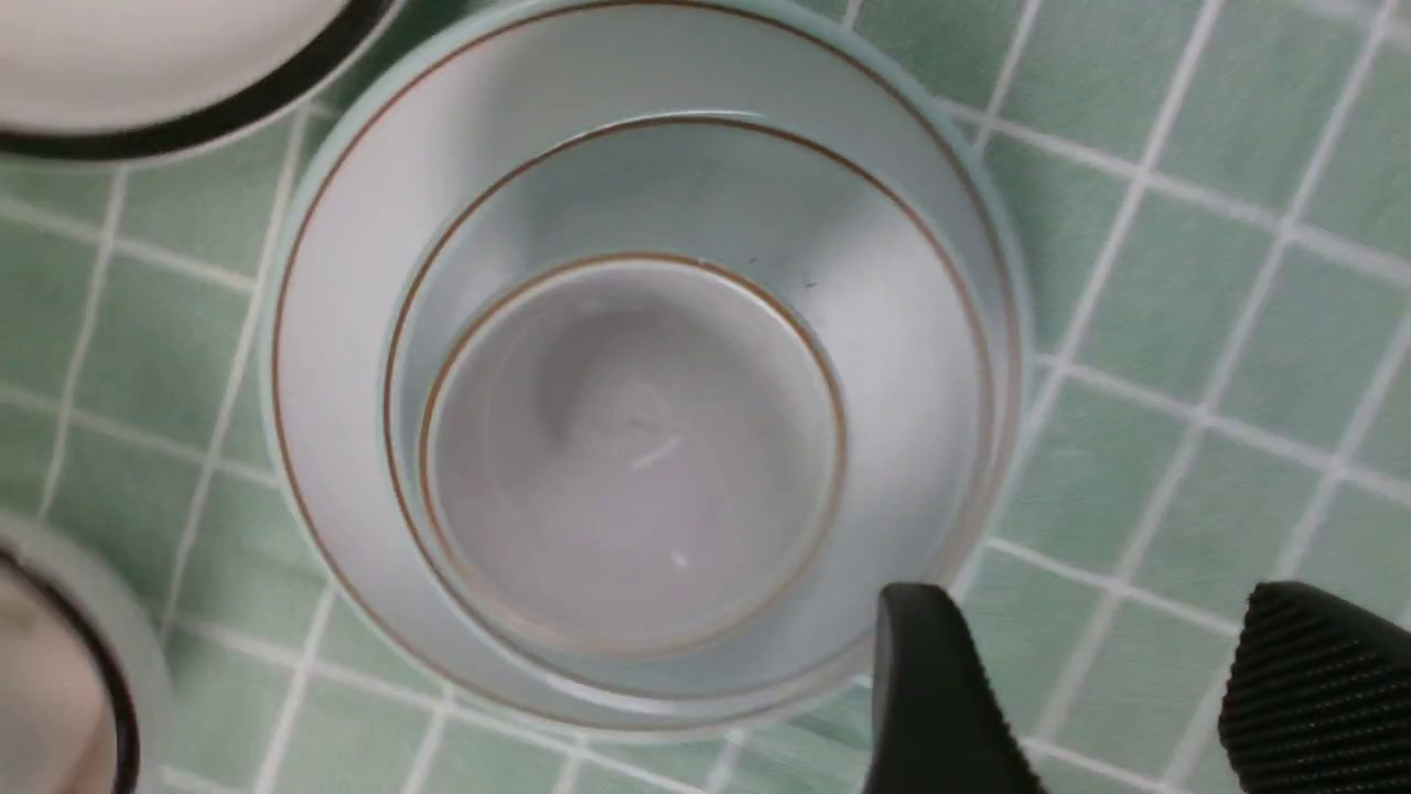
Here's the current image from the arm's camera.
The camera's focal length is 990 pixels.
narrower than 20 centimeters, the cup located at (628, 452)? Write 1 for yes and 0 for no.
1
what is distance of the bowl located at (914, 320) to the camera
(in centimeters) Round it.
23
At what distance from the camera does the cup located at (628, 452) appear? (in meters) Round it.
0.24
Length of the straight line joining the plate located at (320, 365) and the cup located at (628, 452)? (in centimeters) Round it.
7
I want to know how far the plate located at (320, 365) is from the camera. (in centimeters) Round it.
23
